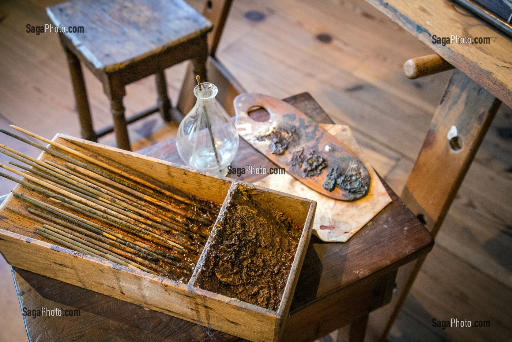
Input: Depth of the wooden painter's palette seen at (302, 147) from the viewer?
Output: approx. 1.33 m
Input: Depth of the glass flask seen at (207, 133) from the viewer?
Output: approx. 1.28 m
Input: Depth of the turned stool leg seen at (80, 96) from the viewer?
Output: approx. 1.72 m
